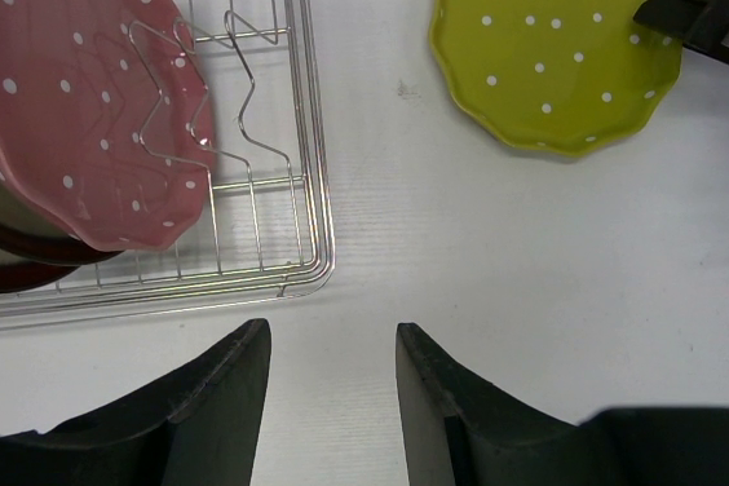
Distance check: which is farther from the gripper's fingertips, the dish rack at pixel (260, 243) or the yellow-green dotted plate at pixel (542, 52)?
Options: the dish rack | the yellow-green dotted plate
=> the yellow-green dotted plate
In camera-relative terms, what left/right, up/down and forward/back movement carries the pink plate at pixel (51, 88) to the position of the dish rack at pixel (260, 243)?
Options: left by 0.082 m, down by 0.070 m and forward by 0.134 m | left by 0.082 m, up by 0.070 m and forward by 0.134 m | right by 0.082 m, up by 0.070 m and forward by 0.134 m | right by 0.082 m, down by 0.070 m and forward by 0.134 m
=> right by 0.082 m, down by 0.070 m and forward by 0.134 m
